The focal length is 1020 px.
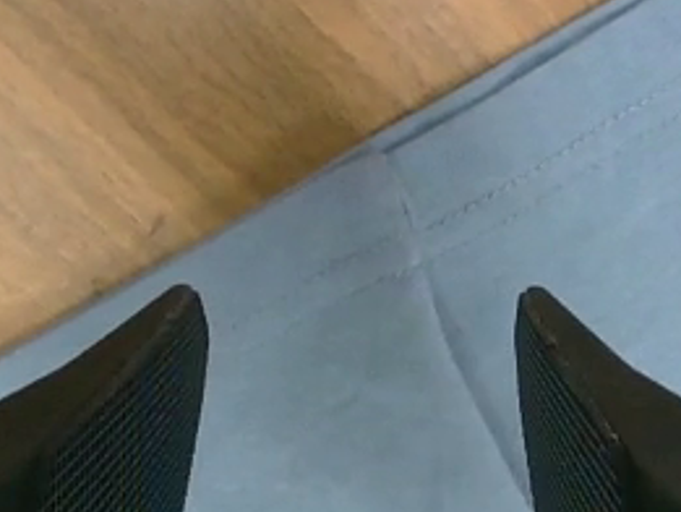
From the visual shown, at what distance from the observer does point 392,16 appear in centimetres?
19.1

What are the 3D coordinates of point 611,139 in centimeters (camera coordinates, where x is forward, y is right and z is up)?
(19.9, 5.4, 2.3)

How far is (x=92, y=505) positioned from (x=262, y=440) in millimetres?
114

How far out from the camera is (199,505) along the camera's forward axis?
212 millimetres

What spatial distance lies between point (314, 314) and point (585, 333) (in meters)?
0.086

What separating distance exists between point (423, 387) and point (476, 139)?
5.2 centimetres

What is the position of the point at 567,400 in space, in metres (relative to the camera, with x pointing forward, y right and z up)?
(0.104, 0.023, -0.015)

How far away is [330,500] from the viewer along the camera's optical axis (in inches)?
8.42

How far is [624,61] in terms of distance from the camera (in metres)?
0.195

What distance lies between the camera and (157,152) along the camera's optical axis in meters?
0.194

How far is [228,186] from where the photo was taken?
0.197 meters

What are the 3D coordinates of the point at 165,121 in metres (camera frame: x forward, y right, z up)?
(0.193, -0.033, 0.025)

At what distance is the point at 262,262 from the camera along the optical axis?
201mm

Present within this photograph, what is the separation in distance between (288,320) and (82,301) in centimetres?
4.0

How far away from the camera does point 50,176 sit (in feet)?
0.638

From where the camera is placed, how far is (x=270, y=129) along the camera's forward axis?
195 millimetres

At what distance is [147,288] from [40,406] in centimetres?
9.9

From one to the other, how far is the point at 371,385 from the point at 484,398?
0.023m
